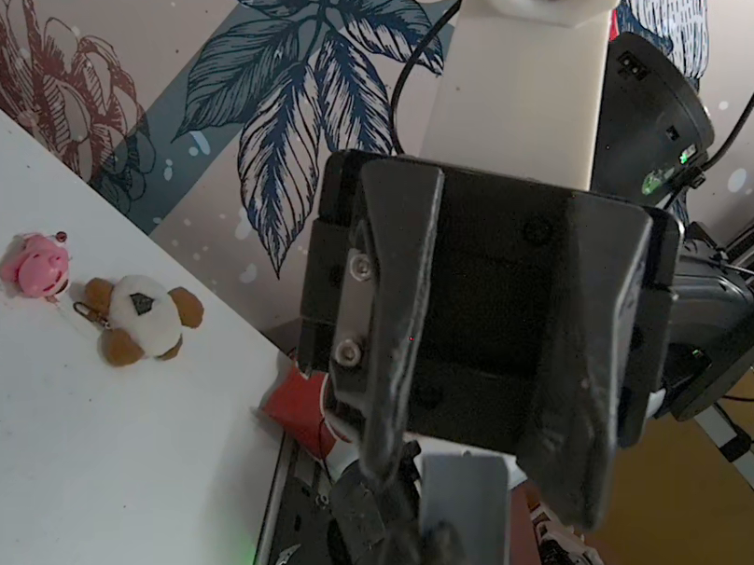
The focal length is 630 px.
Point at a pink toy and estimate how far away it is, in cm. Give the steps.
Location: (33, 268)
Endpoints: (0, 266), (68, 266)
Apparent span = 68 - 0 = 68 px
Actual span: about 5.7 cm
Depth = focal length * actual span / apparent span = 630 * 5.7 / 68 = 52.8 cm
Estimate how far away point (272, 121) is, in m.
0.682
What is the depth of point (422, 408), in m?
0.167
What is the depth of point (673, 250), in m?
0.173
